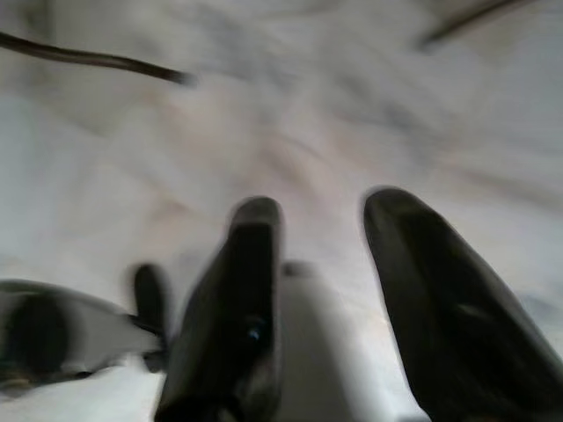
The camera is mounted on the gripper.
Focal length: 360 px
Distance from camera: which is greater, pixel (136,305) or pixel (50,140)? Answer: pixel (50,140)
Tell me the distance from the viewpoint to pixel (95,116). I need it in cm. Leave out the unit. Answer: 74.5
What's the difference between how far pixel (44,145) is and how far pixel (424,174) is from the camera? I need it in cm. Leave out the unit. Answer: 11.2
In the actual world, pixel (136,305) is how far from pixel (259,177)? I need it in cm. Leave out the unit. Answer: 31.4
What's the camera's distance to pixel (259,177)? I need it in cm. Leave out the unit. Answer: 65.5
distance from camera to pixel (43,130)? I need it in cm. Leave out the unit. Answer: 75.2
